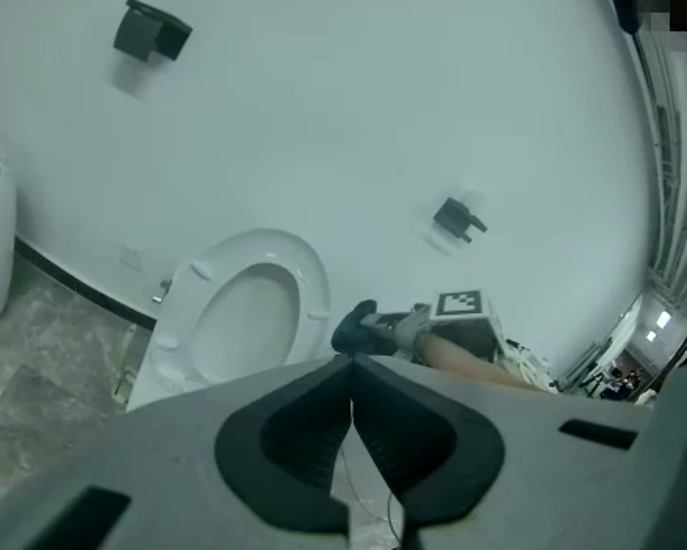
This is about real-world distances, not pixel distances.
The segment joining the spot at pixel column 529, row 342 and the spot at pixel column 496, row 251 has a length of 120 cm.
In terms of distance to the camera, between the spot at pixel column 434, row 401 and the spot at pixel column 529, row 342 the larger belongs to the spot at pixel column 529, row 342.
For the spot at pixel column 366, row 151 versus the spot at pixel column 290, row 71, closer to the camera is the spot at pixel column 290, row 71.
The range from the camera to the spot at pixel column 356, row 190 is 71 cm.
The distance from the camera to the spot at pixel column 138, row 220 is 62 cm.
